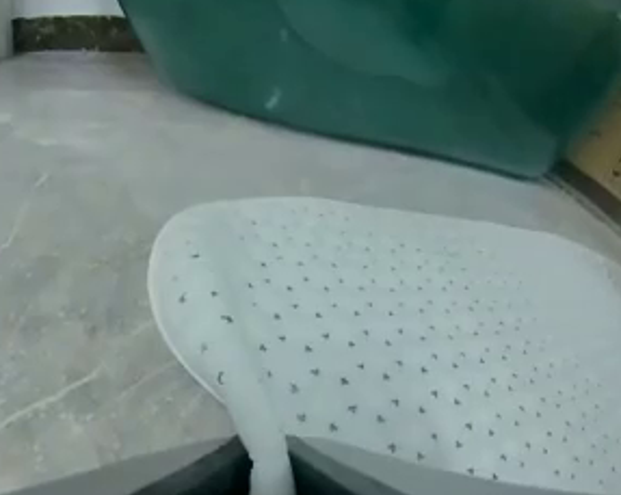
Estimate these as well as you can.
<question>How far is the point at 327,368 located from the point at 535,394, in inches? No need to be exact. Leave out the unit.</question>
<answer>5</answer>
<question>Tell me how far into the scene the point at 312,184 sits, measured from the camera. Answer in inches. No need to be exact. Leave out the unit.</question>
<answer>12</answer>
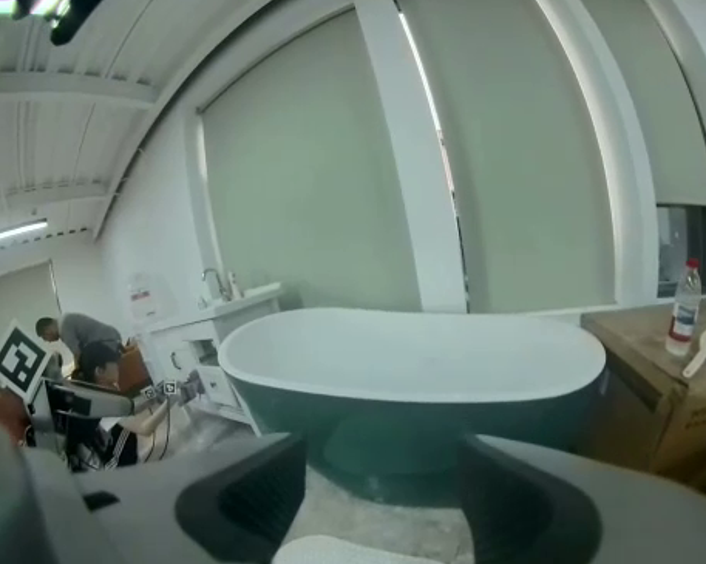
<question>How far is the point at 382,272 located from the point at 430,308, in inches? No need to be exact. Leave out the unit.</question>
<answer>13</answer>
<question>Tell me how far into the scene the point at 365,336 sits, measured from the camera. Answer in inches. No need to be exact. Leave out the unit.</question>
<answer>43</answer>
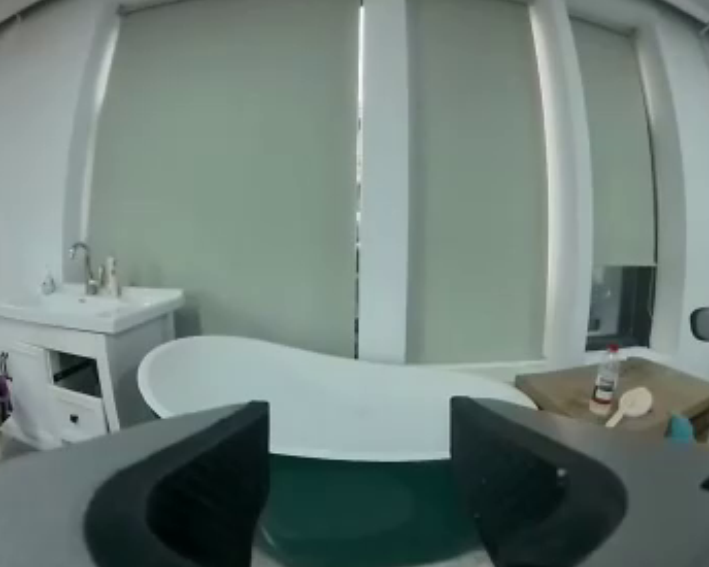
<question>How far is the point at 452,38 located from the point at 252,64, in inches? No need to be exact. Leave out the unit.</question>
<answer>42</answer>
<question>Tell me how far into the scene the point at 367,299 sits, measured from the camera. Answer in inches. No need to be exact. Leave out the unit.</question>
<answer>53</answer>
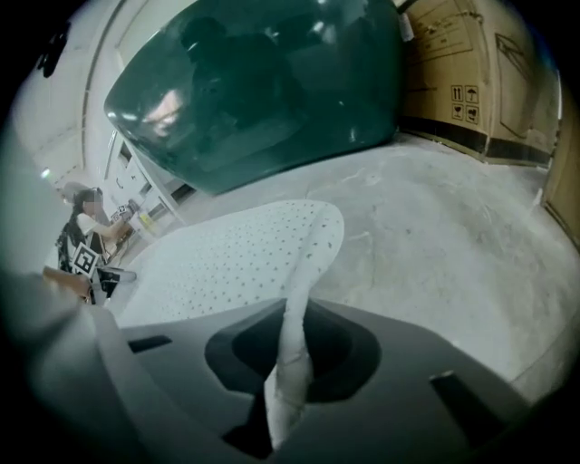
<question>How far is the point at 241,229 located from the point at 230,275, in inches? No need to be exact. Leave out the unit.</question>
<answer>3</answer>
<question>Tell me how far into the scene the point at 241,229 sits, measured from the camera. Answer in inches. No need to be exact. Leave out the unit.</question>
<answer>8</answer>
